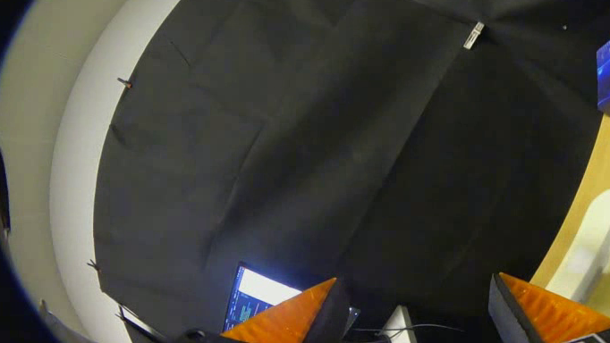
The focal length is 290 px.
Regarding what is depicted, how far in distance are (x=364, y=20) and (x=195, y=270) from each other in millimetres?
1084

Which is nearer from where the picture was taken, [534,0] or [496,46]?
[534,0]

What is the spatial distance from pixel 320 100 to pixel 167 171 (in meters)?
0.593

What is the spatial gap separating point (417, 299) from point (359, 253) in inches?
9.67

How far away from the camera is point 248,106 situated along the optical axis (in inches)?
34.62

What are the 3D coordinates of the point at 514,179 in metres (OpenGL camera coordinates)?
(0.582, -0.029, -0.672)

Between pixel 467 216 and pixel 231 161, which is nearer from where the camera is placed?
pixel 467 216

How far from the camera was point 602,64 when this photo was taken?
28.1cm

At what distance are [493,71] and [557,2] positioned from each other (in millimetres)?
331

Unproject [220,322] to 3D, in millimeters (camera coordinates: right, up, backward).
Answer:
(-373, -610, -920)

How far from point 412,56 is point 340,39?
233mm

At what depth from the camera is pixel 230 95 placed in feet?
2.951

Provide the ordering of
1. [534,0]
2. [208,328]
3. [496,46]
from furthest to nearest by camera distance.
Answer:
[208,328], [496,46], [534,0]

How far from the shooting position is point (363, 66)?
2.598ft

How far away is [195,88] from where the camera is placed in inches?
36.91

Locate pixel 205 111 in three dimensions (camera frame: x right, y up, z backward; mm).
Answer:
(-344, 214, -920)

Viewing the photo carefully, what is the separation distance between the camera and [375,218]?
779 mm

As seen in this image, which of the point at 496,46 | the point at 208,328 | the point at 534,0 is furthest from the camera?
the point at 208,328

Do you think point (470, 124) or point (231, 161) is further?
point (231, 161)

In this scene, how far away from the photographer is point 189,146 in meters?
0.929

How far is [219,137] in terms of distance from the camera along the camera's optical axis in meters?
0.901

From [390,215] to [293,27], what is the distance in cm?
74.0

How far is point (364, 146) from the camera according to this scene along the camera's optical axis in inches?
30.88
